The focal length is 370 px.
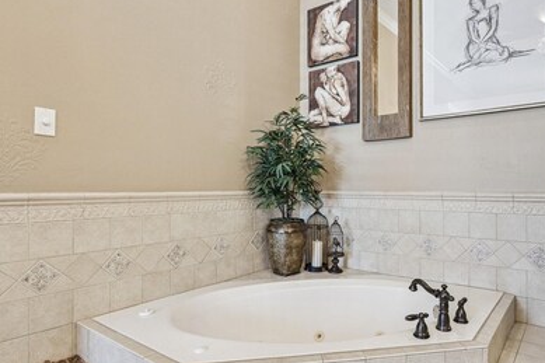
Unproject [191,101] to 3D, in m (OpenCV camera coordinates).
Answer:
(-0.43, -0.44, 2.22)

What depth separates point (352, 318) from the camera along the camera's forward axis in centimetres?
202

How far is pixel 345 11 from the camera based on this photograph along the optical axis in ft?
8.53

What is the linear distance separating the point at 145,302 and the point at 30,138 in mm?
894

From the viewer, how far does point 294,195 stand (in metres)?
2.46

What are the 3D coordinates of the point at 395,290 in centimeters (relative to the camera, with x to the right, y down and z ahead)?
(71, 62, 196)

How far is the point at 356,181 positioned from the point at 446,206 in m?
0.66

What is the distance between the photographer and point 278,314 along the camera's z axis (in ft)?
6.69

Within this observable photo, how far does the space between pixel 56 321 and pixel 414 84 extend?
87.9 inches

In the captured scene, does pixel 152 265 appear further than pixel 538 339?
Yes

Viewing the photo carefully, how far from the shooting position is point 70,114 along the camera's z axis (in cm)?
180

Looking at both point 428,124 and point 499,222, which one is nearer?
point 499,222

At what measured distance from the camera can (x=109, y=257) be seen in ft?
6.13

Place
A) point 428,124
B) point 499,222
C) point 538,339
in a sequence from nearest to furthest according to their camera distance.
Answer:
1. point 538,339
2. point 499,222
3. point 428,124

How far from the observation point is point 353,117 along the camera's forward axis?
2.51 m

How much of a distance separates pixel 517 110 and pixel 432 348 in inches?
54.3

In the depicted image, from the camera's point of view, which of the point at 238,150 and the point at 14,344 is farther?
the point at 238,150

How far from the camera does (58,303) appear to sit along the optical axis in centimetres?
170

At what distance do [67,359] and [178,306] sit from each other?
1.53ft

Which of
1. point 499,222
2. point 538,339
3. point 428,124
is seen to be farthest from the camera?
point 428,124

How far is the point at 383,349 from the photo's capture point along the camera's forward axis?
1.23 meters

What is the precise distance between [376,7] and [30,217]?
7.45 ft

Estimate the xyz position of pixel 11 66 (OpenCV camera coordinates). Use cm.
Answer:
(-98, -44, 165)
